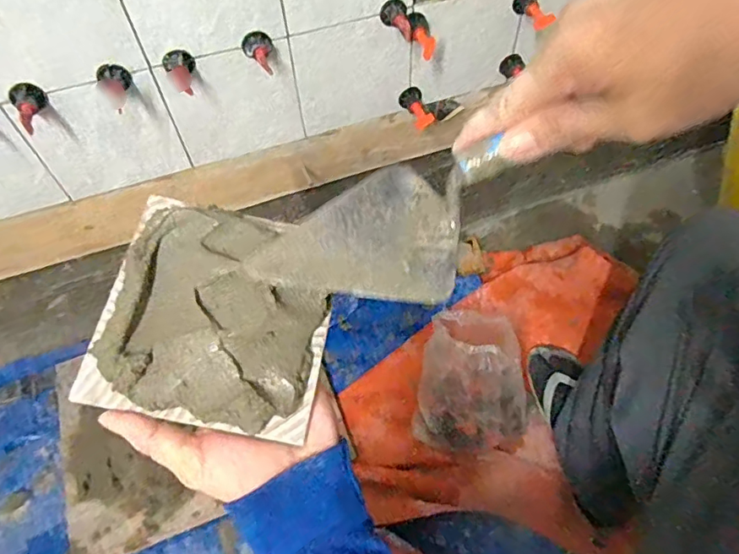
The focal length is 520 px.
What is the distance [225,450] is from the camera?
0.327 meters

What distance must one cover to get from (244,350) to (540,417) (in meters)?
0.647

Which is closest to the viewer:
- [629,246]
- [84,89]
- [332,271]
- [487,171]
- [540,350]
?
[487,171]

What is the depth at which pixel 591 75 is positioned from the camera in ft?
0.745

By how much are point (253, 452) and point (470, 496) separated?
570mm

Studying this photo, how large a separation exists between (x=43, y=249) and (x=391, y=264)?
0.567 metres

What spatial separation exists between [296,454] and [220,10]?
0.436 metres

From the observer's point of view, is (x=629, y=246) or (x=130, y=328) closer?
(x=130, y=328)

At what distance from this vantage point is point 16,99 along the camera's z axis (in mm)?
502

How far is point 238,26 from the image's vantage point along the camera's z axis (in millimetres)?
530

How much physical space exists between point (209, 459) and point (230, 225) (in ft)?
0.501

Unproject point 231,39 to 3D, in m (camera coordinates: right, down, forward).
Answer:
(-0.149, -0.258, 0.539)

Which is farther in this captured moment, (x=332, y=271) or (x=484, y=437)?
(x=484, y=437)

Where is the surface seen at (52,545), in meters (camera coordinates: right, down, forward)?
(-0.467, 0.393, 0.798)

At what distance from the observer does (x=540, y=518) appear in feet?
2.616

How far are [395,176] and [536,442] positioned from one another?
24.76 inches

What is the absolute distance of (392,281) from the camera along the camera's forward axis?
323 mm

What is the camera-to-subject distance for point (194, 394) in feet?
1.074

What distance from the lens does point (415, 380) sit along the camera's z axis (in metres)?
0.895

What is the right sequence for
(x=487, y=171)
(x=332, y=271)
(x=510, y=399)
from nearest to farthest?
1. (x=487, y=171)
2. (x=332, y=271)
3. (x=510, y=399)

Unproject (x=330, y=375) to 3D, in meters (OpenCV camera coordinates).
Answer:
(-0.067, 0.168, 0.912)

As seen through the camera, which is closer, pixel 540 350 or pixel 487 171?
pixel 487 171

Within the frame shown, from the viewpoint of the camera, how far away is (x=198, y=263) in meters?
0.352
